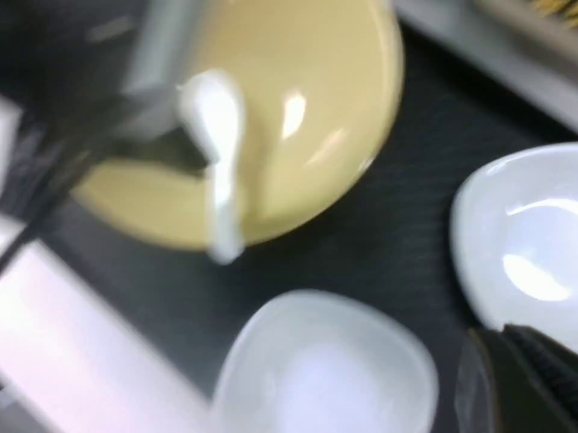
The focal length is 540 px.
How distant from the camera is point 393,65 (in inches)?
12.40

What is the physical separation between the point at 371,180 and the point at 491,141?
0.083m

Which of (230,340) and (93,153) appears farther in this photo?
(230,340)

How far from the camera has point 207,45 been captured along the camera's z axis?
0.406m

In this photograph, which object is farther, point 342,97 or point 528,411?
point 342,97

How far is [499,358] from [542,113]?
12.21 inches

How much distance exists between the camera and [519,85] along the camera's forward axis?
372 mm

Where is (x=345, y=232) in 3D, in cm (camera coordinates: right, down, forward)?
(3.9, 1.1, 37.4)

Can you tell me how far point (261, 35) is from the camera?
39.2cm

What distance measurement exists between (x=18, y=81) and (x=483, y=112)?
284 millimetres

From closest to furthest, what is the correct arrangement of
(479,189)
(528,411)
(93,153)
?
(528,411) → (93,153) → (479,189)

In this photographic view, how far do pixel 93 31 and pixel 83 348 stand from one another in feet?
0.837

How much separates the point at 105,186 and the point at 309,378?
7.17 inches

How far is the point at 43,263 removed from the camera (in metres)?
0.413

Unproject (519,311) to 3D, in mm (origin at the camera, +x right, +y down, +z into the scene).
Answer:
(142, 59, 334)

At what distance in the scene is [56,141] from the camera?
0.222 metres

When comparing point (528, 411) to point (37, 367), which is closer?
point (528, 411)

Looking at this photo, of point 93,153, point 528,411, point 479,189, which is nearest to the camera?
point 528,411

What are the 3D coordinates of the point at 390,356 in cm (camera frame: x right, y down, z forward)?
(6.5, 8.9, 34.5)

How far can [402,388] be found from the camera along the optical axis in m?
0.341

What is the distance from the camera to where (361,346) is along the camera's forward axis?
353 millimetres

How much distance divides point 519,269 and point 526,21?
0.488 feet

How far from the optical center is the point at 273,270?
379mm
